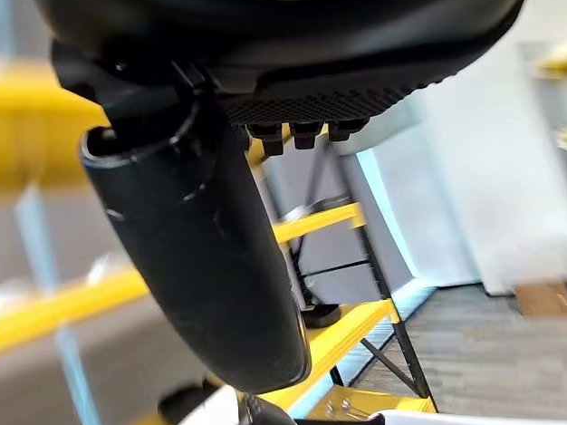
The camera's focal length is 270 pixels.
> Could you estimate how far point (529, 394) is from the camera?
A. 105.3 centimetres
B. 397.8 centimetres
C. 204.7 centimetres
A
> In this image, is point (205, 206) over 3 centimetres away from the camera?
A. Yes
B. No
A
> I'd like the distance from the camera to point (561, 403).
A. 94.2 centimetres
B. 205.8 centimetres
A
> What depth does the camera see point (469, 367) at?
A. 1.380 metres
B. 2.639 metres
A
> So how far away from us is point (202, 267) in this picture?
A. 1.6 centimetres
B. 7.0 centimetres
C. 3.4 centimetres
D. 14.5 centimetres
B
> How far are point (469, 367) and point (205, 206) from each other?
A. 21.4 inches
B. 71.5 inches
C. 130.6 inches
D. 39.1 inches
B
